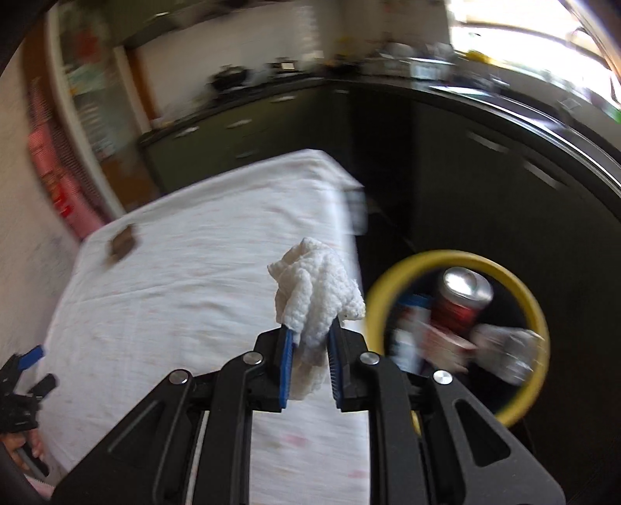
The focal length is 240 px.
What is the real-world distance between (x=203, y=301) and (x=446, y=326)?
1.021 feet

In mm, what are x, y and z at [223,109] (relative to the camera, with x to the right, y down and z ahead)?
(-513, -879, 1197)

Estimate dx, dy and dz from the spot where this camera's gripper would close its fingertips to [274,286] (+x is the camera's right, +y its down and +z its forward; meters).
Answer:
(-0.035, -0.004, 0.113)

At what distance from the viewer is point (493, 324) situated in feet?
0.825

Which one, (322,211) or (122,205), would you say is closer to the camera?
(322,211)

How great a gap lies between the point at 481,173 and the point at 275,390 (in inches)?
27.25

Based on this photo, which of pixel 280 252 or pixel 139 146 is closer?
pixel 280 252

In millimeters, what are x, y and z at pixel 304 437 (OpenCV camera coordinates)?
(-2, 133, 136)

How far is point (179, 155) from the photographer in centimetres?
129.7

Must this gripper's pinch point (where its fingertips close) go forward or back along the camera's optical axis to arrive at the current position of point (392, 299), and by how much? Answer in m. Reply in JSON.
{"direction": "forward", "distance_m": 0.131}

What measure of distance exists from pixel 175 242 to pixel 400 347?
1.172 ft

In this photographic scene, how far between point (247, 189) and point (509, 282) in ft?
1.420

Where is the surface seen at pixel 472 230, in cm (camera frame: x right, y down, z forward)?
(51.4, -7.3, 61.4)

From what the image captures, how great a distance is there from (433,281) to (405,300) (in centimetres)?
5.1

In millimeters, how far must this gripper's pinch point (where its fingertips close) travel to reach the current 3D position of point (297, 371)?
30

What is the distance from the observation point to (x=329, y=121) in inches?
54.80

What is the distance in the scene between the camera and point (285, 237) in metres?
0.292

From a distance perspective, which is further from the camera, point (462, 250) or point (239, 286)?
point (462, 250)

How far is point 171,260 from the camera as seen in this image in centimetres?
30.9

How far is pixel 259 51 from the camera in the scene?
4.330 ft

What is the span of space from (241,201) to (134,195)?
112.3 centimetres

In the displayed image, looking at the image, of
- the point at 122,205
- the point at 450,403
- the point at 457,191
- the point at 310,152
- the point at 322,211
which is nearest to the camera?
the point at 450,403

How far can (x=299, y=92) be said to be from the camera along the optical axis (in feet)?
4.053

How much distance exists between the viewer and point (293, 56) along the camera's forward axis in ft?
4.630

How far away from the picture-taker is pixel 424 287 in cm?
28.7

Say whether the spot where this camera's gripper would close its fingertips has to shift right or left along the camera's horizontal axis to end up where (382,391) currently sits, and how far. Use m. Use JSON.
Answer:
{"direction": "right", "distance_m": 0.021}

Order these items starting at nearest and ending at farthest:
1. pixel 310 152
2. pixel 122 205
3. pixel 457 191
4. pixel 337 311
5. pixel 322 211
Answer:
pixel 337 311 → pixel 322 211 → pixel 310 152 → pixel 457 191 → pixel 122 205
